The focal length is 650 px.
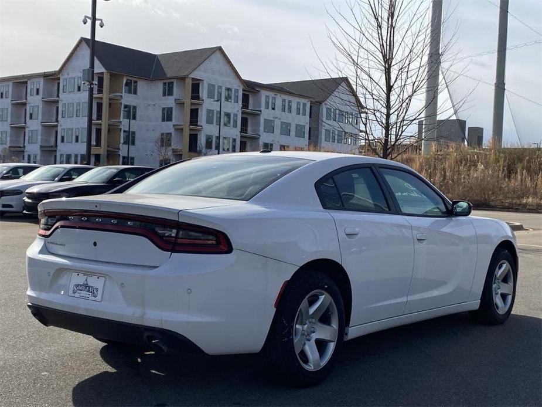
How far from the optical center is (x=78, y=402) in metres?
3.91

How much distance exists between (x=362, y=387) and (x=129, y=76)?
72.7 metres

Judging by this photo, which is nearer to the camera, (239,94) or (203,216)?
(203,216)

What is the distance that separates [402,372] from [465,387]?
1.58ft

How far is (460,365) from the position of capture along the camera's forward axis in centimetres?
500

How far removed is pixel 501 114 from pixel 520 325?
96.9 ft

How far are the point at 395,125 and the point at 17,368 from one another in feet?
39.2

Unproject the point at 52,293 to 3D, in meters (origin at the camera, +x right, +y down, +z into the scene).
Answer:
(-1.40, 0.57, 4.15)

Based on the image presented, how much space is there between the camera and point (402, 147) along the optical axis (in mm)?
18062

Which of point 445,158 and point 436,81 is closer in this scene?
point 436,81

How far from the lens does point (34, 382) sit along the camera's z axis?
422 cm

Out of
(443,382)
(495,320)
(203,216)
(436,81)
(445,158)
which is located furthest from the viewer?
(445,158)

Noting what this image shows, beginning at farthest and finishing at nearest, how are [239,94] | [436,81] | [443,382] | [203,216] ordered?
[239,94]
[436,81]
[443,382]
[203,216]

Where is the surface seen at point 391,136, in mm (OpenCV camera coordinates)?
(2857, -1582, 15461)

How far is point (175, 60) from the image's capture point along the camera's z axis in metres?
76.1

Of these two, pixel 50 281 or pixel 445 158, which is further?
pixel 445 158

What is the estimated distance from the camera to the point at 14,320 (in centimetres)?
588

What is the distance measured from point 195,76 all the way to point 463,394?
70718 mm

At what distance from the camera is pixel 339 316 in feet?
14.7

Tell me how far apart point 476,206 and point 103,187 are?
757 inches

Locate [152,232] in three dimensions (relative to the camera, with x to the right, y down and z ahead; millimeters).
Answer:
(-709, 173, 3875)

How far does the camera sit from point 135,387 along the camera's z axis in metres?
4.21

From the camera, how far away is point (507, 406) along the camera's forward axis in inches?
163
